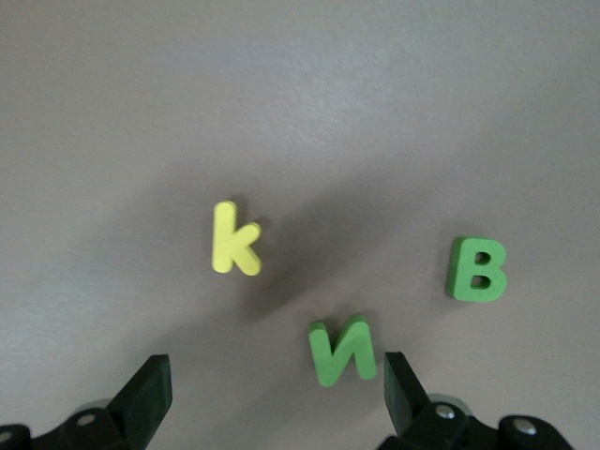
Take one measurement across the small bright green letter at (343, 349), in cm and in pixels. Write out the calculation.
Real size ≈ 2.9 cm
Opposite edges: (313, 355), (371, 345)
Apparent size = sqrt((371 - 313)^2 + (355 - 345)^2) = 59 px
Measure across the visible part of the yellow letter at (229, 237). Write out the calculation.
Real size ≈ 2.0 cm
Opposite edges: (214, 237), (257, 238)
Apparent size = sqrt((257 - 214)^2 + (238 - 237)^2) = 43 px
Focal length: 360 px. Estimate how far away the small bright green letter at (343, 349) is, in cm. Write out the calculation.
Distance = focal length * real size / apparent size = 360 * 2.9 / 59 = 17.7 cm
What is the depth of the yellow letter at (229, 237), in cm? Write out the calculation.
Distance = focal length * real size / apparent size = 360 * 2.0 / 43 = 16.7 cm
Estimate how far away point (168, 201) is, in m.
0.17
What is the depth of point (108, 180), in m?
0.17
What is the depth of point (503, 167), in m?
0.17
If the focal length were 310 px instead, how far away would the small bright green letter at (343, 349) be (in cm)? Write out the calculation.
Distance = focal length * real size / apparent size = 310 * 2.9 / 59 = 15.2 cm
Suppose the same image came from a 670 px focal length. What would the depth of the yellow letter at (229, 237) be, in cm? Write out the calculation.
Distance = focal length * real size / apparent size = 670 * 2.0 / 43 = 31.2 cm
